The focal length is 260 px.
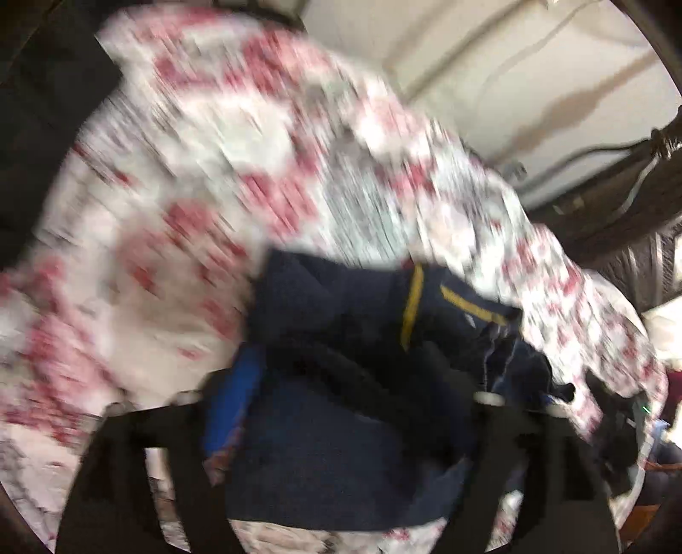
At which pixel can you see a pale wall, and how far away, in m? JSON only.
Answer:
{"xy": [492, 90], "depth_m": 0.408}

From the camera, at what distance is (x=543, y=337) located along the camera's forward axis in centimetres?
25.2

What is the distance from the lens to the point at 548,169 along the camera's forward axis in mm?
508

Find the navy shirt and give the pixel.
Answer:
(341, 434)

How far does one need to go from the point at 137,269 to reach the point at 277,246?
89mm

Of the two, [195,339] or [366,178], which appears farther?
[366,178]

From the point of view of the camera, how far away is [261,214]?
15.8 centimetres

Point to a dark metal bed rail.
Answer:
[618, 170]

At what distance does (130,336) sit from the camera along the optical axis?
112mm

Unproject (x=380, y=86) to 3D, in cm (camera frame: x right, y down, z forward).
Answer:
(4.0, -18.7, 20.2)

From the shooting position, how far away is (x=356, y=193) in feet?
0.588

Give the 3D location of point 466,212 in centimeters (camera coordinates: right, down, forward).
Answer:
(11.4, -6.0, 21.0)

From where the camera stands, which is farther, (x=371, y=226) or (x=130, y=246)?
(x=371, y=226)

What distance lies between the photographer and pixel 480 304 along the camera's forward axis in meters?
0.203

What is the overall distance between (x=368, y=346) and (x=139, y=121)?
0.738 feet

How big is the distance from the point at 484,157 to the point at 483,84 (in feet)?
0.726

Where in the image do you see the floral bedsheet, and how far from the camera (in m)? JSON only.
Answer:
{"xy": [192, 191], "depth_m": 0.138}

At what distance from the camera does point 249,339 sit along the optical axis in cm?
14.3

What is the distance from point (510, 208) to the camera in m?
0.226

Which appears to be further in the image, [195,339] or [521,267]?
[521,267]

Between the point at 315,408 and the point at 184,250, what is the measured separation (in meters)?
0.119
